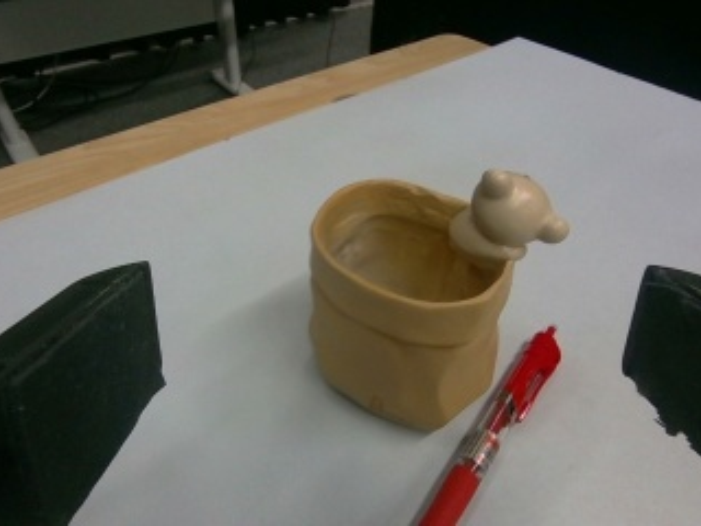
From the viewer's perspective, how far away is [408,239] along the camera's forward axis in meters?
0.219

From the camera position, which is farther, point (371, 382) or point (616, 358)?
point (616, 358)

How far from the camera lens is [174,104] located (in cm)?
169.6

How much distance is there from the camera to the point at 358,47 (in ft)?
7.069

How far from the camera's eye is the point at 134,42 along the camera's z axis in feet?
6.127

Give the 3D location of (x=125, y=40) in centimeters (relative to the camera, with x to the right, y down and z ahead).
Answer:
(-87.9, -87.0, 184.4)

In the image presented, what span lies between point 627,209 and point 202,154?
30.7 cm

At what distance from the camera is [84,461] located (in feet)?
0.218

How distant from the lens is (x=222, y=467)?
7.43 inches

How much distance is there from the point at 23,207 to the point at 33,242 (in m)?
0.074

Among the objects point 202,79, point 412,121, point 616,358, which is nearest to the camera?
point 616,358

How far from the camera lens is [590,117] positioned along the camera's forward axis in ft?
1.414

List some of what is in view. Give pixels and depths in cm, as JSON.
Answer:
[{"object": "tan bear pot", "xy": [406, 301], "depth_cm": 15.5}, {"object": "red pen", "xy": [489, 437], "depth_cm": 19.3}]

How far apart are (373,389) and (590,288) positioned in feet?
0.516

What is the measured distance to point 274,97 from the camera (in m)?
0.468

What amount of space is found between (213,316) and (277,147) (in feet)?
0.550

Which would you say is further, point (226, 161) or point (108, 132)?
point (108, 132)

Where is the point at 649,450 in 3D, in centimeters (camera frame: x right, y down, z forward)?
(12.9, 8.1, 20.5)
